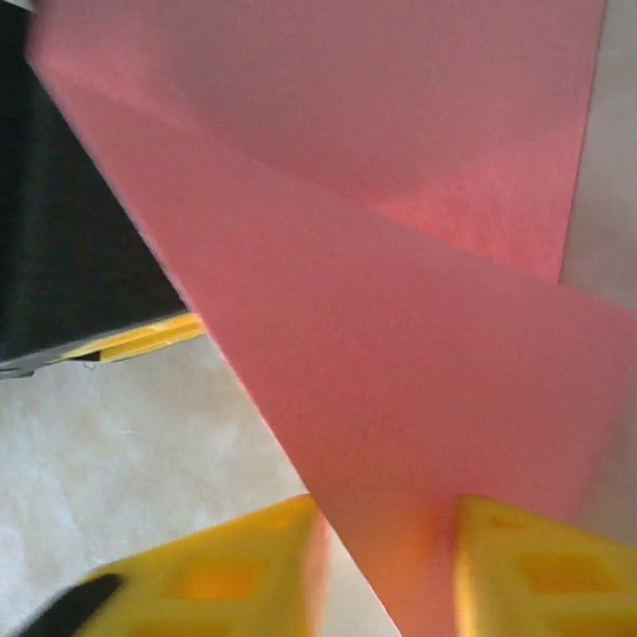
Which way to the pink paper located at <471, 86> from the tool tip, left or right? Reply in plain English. To line up with the pink paper located at <471, 86>, the gripper must shift right.
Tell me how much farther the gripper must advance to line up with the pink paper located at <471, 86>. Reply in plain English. The fingertips would come level with the pink paper located at <471, 86> after a forward move of 2.1 inches.
